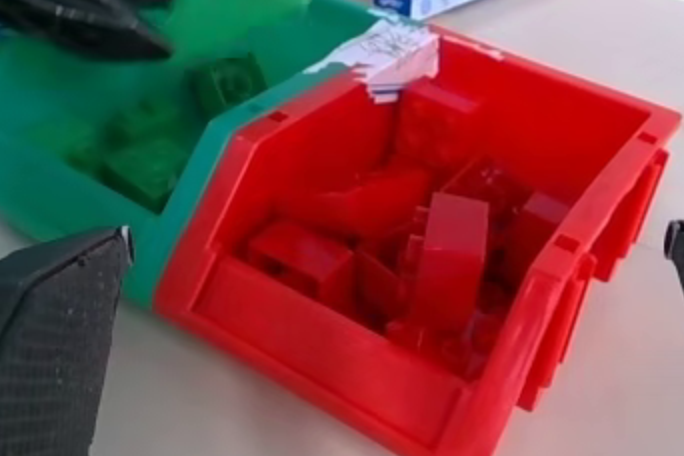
The estimate for the length of the red block at pixel (307, 261) is 3.7 cm.
The real-world width of the red block at pixel (307, 261) is close to 2.0 cm.
